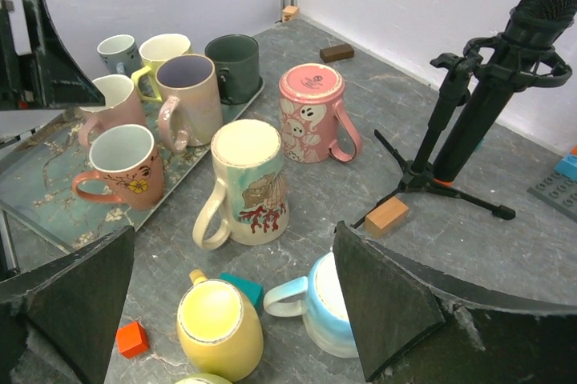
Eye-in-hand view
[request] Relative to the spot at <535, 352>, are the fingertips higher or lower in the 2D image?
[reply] In the 2D image, the fingertips appear higher than the spot at <535, 352>.
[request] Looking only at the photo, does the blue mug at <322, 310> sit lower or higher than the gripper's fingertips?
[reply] The blue mug at <322, 310> is lower in the photo.
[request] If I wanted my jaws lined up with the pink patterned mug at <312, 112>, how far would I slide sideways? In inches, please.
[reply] My estimate is 3.9 in right.
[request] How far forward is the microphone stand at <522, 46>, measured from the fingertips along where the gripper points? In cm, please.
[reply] About 23.5 cm along the axis.
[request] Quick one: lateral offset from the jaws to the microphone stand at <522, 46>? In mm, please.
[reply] Just about 274 mm right.
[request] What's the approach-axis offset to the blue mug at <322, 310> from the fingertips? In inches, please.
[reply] Around 1.2 in forward.
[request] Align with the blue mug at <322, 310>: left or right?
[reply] I'd say right.
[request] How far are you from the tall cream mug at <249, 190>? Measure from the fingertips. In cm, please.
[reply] About 21.8 cm.
